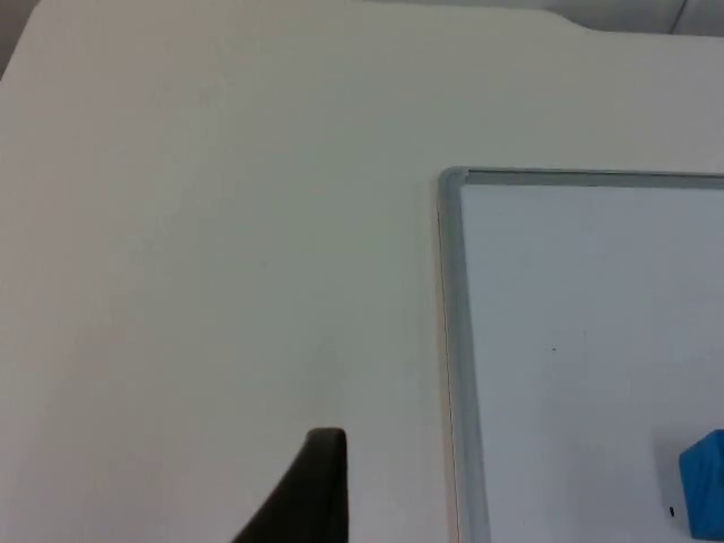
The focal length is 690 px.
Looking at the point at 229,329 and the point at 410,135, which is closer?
the point at 229,329

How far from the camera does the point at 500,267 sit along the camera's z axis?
0.508m

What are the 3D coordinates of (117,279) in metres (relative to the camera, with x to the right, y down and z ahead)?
(-0.173, -0.003, 0.485)

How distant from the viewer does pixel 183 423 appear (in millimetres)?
428

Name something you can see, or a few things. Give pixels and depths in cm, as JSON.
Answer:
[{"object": "blue cube", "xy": [704, 481], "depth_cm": 39.8}]

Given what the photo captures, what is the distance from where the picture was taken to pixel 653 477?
42.5 cm

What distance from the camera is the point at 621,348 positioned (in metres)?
0.475

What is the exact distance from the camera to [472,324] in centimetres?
47.9

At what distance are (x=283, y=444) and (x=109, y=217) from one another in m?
0.222

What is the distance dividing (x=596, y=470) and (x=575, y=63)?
0.388 m

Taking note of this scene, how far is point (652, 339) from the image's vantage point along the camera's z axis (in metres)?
0.481

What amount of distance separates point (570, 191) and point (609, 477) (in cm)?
23.2

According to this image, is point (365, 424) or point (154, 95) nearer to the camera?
point (365, 424)

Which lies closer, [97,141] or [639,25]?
[97,141]

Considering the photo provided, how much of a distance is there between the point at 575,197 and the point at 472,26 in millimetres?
223

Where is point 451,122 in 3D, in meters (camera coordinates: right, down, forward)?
(0.073, -0.138, 0.593)

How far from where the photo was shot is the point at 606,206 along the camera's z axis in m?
0.547

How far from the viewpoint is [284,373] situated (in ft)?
1.479
